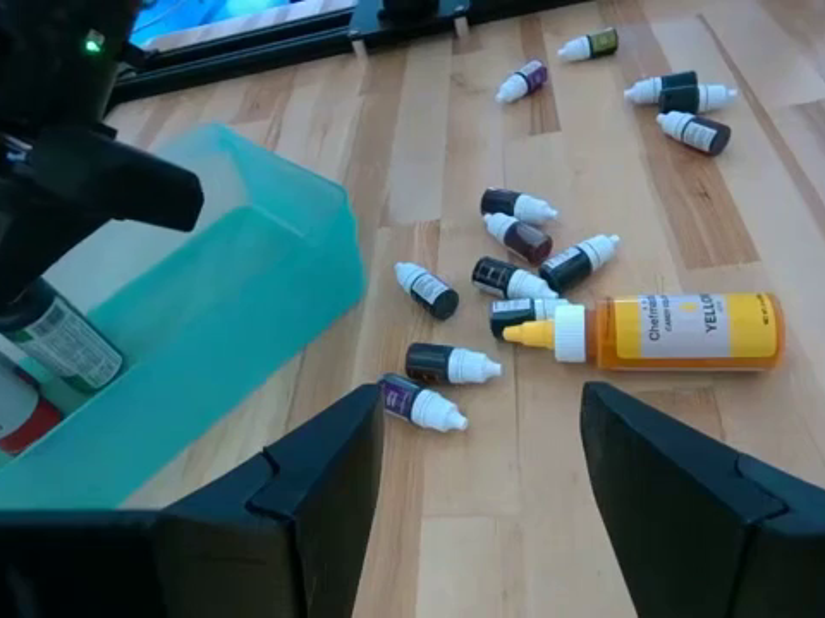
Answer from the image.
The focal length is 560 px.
### In which lateral direction, left or right, does the bigger yellow bottle located at x=672, y=330 sit relative to the gripper?
A. right B. left
A

### How much reach is still needed along the approach axis to get level with the bigger yellow bottle located at x=672, y=330?
A. 0.128 m B. 0.196 m
A

